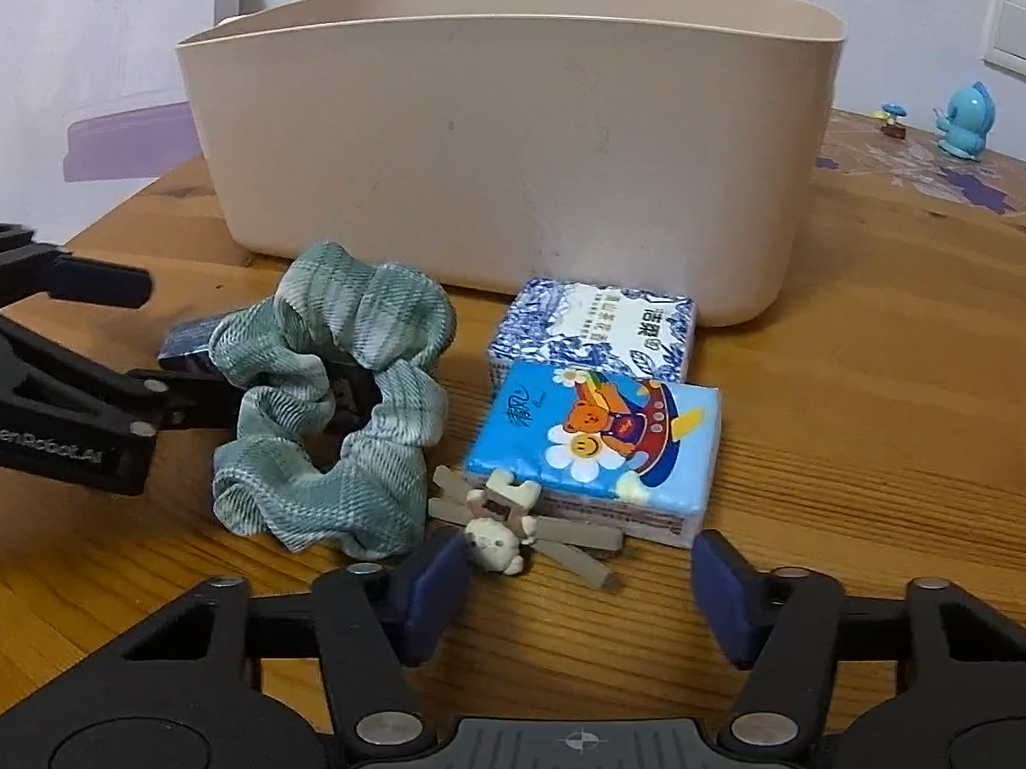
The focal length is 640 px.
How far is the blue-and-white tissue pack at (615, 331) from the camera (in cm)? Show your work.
Physical size: about 6.6 cm
Endpoints: (497, 330), (694, 333)
Size in the image = sqrt((694 - 497)^2 + (333 - 330)^2) = 197 px
Distance = focal length * physical size / size in the image = 640 * 6.6 / 197 = 21.4 cm
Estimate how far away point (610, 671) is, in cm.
14.5
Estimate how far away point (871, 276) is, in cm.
29.1
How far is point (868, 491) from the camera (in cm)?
18.8
